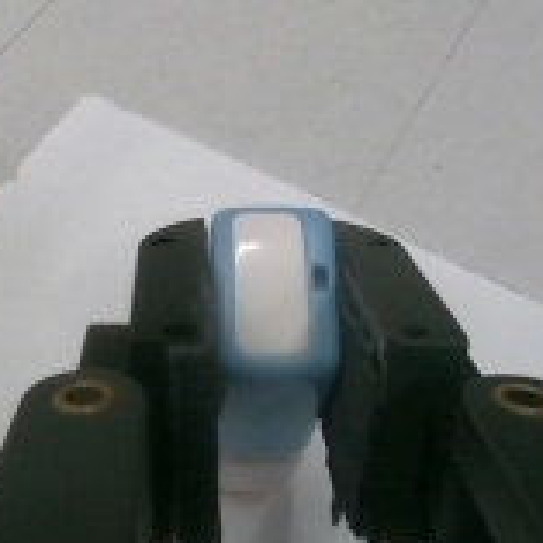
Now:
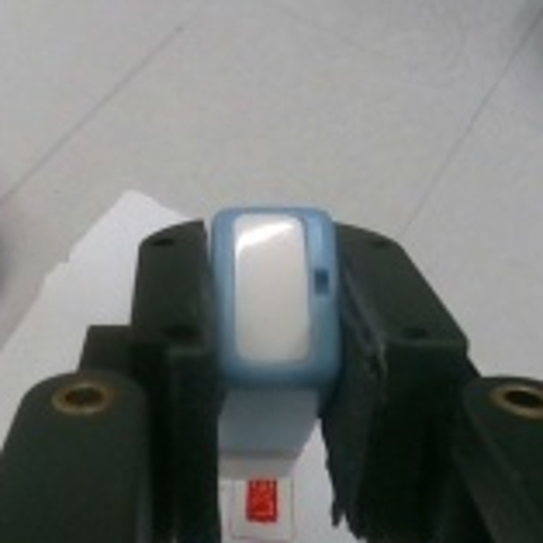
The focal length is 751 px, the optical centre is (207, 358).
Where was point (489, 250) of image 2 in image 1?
[510, 140]
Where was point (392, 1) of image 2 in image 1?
out of view
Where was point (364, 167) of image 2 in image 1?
[361, 53]
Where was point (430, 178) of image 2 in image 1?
[438, 61]
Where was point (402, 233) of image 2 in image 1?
[407, 126]
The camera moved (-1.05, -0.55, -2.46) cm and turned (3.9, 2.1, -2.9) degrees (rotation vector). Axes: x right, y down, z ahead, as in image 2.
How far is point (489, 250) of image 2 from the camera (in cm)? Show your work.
Same point in image 1: (510, 140)
Lens distortion: small
Without the rotation = (510, 140) rotated by (-3.9, -2.1, 2.9) degrees = (483, 211)
Parallax in y = 211 - 250 = -39 px
Pixels from centre = 211 - 358 = -147 px
Depth = (focal length × move down - pixels from centre × move ahead) / parallax = (751 × (-0.55) - (-147) × (-2.46)) / (-39) = (-413.05 - 361.62) / (-39) = -774.67 / (-39) = 19.9 cm
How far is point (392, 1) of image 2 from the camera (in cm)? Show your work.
Same point in image 1: out of view, so can't triangulate
Depth ≈ 25.0 cm
